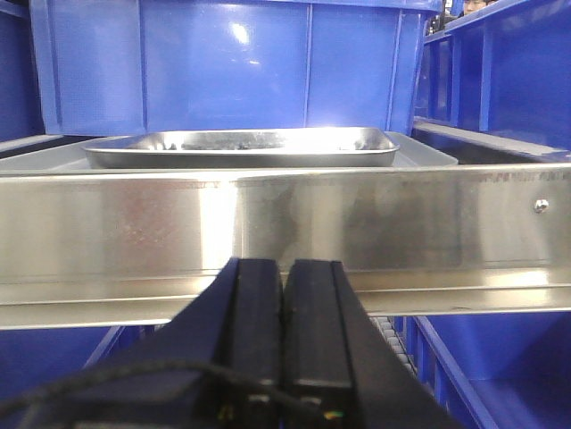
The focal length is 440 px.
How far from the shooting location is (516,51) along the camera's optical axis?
20.98 inches

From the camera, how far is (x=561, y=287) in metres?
0.265

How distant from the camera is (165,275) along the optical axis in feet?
0.826

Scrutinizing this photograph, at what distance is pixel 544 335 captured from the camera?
86.4 cm

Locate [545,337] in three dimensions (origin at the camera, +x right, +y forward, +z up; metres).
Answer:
(0.526, 0.863, -0.277)

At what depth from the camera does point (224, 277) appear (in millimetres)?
107

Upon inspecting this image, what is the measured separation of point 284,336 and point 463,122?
2.170 feet

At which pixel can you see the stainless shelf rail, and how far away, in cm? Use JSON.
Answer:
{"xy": [393, 228], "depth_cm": 25.1}

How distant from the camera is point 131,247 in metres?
0.248

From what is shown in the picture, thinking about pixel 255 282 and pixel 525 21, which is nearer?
pixel 255 282

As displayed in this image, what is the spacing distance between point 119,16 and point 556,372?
98.0cm

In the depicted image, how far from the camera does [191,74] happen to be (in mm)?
508

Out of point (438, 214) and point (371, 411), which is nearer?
point (371, 411)

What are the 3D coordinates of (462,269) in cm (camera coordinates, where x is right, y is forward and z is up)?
(11.0, 26.1, -4.4)

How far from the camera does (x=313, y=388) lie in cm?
7.2

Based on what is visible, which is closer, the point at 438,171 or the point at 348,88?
the point at 438,171

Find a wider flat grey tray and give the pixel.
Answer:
(427, 155)

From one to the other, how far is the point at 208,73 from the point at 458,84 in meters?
0.400

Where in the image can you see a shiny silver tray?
[242, 148]

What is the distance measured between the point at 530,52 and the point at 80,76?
0.512 meters
